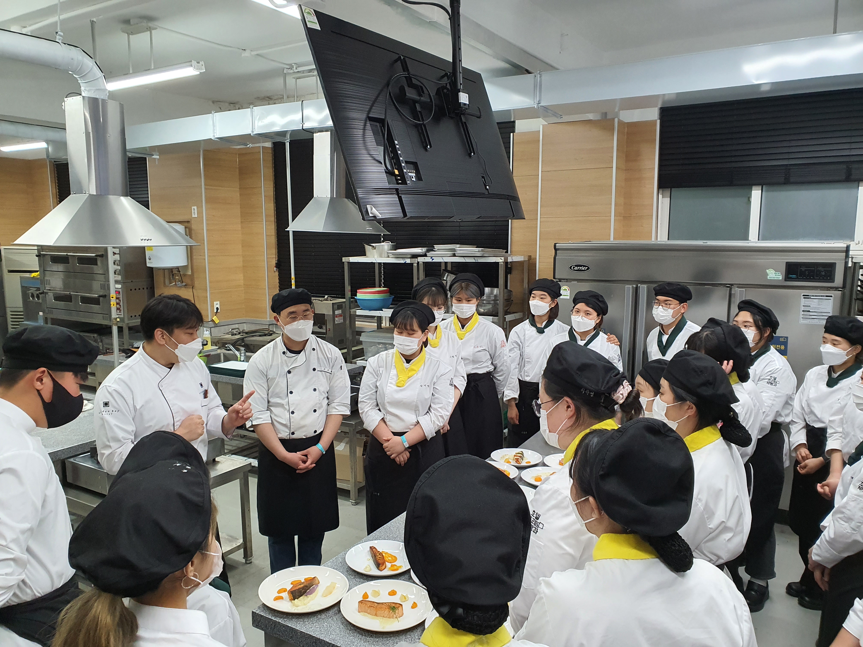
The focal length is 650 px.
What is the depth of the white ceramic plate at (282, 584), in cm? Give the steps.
Opposite edges: (258, 589), (348, 589)
Real size ≈ 28.4 cm
Size in pixels = 348 - 258 = 90 px
Depth = focal length × real size / size in pixels = 650 × 28.4 / 90 = 205.1 cm
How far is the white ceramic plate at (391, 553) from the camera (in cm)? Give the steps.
Opposite edges: (345, 558), (407, 559)
Real size ≈ 22.1 cm
Size in pixels = √((407 - 345)² + (559 - 558)²) = 62 px
Depth = focal length × real size / size in pixels = 650 × 22.1 / 62 = 231.7 cm
